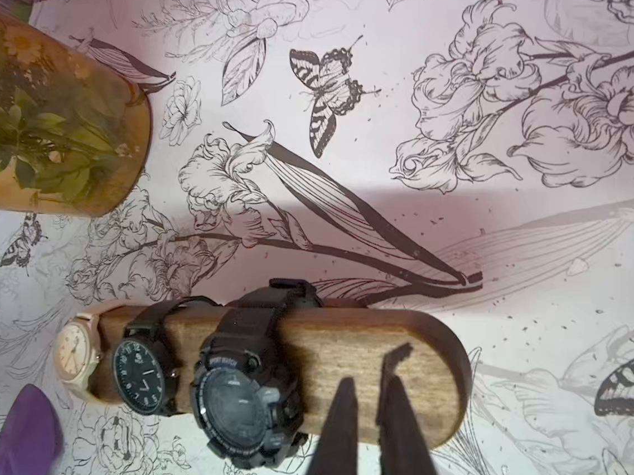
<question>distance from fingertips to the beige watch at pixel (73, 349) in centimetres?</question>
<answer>Close to 21.6 cm.</answer>
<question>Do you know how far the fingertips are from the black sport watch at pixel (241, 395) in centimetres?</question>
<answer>Distance is 9.2 cm.</answer>
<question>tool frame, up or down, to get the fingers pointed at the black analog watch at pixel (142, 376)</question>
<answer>Move down.</answer>
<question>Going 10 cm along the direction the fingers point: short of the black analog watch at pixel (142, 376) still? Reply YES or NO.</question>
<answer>NO</answer>
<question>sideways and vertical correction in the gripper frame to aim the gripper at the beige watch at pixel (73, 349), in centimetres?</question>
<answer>The in-plane displacement from the gripper axis to the beige watch at pixel (73, 349) amounts to 17.3 cm to the left and 9.1 cm down.</answer>
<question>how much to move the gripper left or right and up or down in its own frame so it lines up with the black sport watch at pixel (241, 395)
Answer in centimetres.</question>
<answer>Move 5.5 cm to the left and 6.0 cm down.</answer>
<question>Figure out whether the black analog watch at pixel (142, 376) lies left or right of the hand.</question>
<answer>left</answer>
